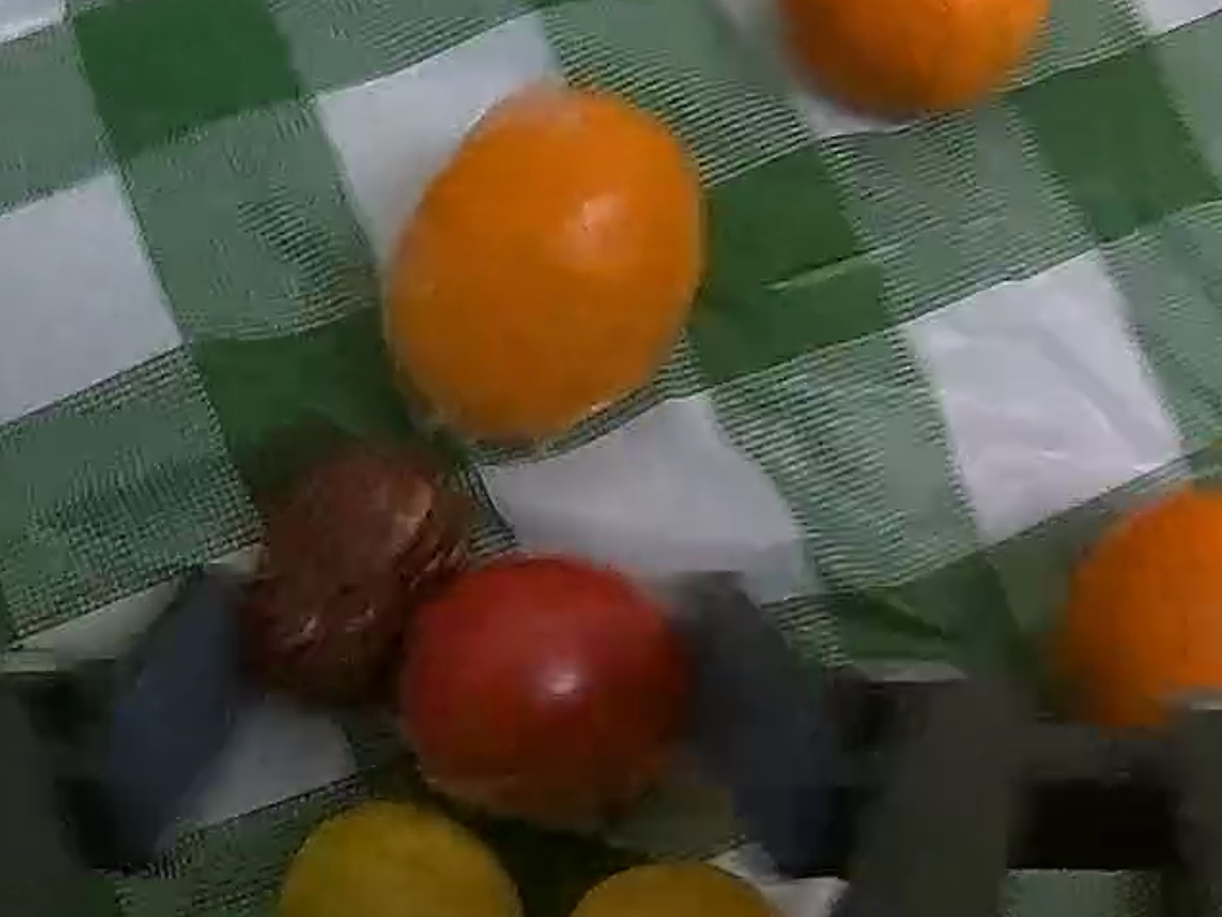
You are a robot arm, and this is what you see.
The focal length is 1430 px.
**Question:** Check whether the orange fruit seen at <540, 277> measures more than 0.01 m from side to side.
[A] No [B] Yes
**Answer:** [B] Yes

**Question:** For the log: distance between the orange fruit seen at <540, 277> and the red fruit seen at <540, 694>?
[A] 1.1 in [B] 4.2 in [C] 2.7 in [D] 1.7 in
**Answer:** [D] 1.7 in

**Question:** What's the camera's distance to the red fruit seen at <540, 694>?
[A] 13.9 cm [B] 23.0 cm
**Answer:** [A] 13.9 cm

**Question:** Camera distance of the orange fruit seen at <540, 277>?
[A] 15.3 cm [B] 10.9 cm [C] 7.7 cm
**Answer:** [A] 15.3 cm

